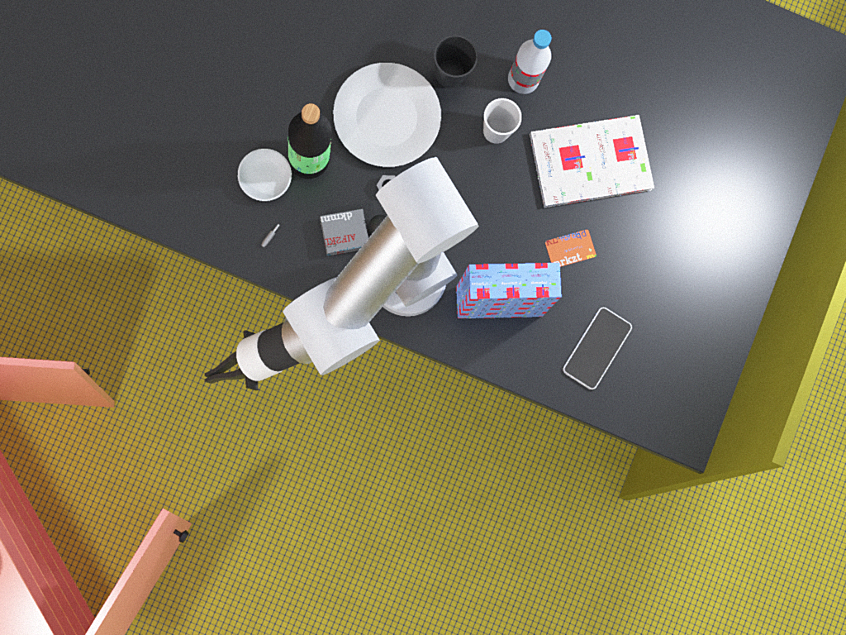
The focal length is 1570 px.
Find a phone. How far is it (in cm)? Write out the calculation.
Pixel: (597, 348)
Opposite edges: (577, 380), (617, 315)
Span in pixels = √((617 − 577)² + (380 − 315)²) = 76 px
Physical span ≈ 14.5 cm
Distance = focal length × physical span / span in pixels = 1570 × 14.5 / 76 = 299.5 cm
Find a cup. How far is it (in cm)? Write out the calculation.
Pixel: (501, 120)
Opposite edges: (484, 134), (515, 104)
Span in pixels = √((515 − 484)² + (134 − 104)²) = 43 px
Physical span ≈ 8.0 cm
Distance = focal length × physical span / span in pixels = 1570 × 8.0 / 43 = 292.1 cm
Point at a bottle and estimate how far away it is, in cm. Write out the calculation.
Pixel: (309, 143)
Opposite edges: (288, 141), (330, 141)
Span in pixels = 330 − 288 = 42 px
Physical span ≈ 7.3 cm
Distance = focal length × physical span / span in pixels = 1570 × 7.3 / 42 = 272.9 cm
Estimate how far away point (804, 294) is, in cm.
270.7
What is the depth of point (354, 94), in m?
2.941
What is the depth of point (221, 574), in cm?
351.4
